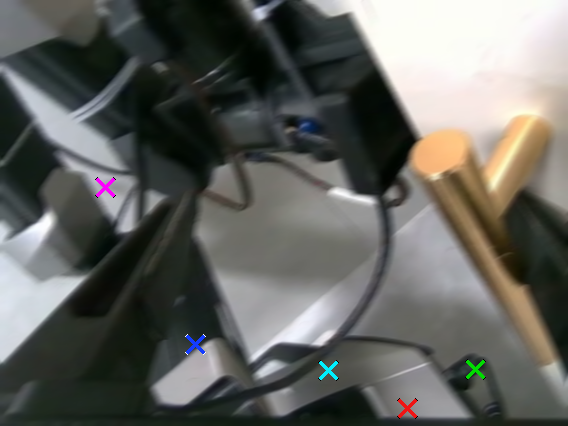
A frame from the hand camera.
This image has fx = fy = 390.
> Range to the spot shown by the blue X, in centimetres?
56.2 centimetres.
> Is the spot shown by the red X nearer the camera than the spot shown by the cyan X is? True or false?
True.
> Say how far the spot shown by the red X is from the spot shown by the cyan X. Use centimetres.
16.1 centimetres.
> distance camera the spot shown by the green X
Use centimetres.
64.9 centimetres.
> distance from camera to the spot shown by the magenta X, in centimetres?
72.3 centimetres.
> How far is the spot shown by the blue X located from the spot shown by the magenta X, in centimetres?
34.1 centimetres.
